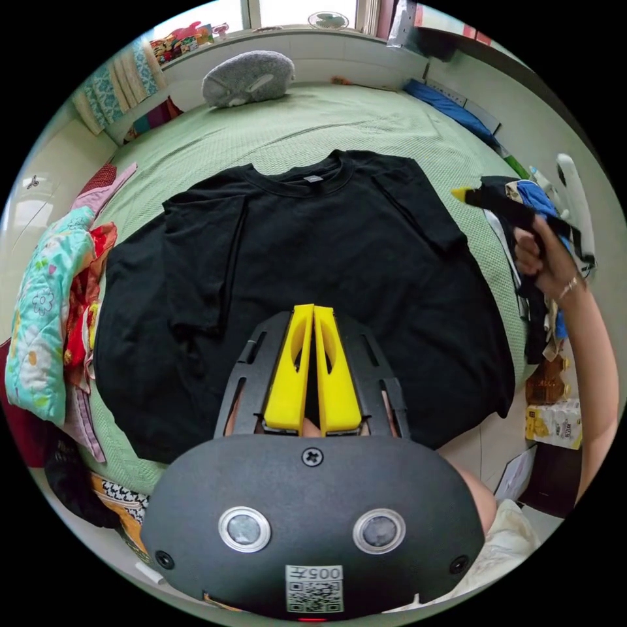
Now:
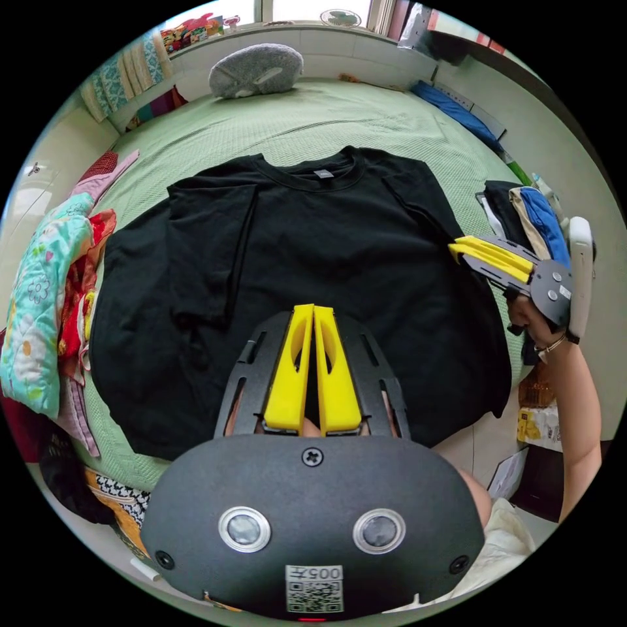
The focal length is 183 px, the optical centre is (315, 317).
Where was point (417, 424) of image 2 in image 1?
[417, 428]
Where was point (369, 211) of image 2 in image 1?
[360, 213]
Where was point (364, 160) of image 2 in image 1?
[352, 161]
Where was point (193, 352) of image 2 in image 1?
[190, 361]
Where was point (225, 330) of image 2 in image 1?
[219, 340]
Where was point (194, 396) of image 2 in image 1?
[193, 404]
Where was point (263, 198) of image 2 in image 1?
[253, 208]
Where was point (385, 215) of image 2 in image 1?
[377, 217]
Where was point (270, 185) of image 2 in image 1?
[259, 195]
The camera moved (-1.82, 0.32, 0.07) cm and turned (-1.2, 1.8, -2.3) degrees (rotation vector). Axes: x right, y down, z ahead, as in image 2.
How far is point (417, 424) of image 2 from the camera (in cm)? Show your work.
In image 1: (417, 428)
Lens distortion: too large to triangulate
Depth ≈ 23.2 cm
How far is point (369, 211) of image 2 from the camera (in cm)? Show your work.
In image 1: (360, 213)
Lens distortion: too large to triangulate
Depth ≈ 28.9 cm
